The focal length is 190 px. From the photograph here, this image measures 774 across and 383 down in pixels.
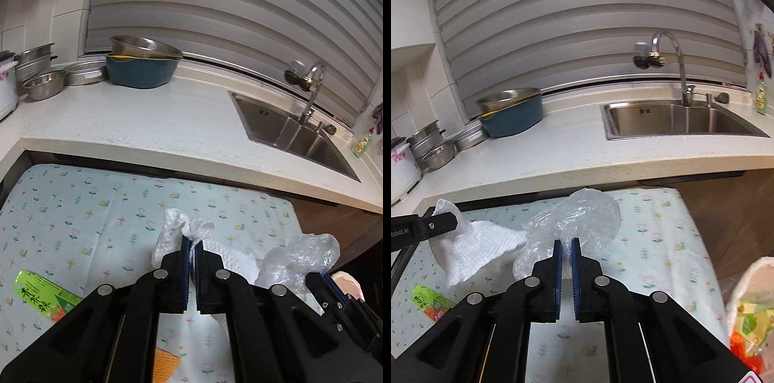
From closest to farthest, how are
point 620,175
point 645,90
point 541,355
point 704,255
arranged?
point 541,355 → point 704,255 → point 620,175 → point 645,90

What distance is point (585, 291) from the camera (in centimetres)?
7.2

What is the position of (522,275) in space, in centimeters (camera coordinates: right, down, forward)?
(-4.8, 6.8, 13.4)

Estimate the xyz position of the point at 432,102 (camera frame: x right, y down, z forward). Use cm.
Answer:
(-88.4, -56.0, 75.2)

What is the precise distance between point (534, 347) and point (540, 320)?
0.182m

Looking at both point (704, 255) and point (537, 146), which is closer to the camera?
point (704, 255)

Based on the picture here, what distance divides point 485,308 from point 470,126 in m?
1.088

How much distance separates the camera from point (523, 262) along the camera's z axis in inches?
5.23

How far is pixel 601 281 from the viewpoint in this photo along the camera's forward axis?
0.245 ft

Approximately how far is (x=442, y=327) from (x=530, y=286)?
0.138 feet

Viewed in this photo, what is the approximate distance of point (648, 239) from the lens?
0.275 metres

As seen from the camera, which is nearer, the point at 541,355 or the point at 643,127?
the point at 541,355

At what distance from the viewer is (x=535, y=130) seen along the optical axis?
632 millimetres

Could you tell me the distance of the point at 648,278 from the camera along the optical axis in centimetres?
22.2

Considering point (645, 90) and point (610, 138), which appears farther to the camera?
point (645, 90)

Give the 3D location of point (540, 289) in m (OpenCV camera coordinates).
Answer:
(-0.018, 0.042, 0.071)

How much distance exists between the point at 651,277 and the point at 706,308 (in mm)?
94

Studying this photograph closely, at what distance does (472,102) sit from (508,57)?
336mm

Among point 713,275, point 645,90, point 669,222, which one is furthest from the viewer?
point 645,90

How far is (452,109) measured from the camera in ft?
2.630

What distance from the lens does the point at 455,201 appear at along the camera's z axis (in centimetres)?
42.1

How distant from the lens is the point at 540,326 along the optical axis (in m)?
0.192

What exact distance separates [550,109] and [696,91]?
2.349 ft
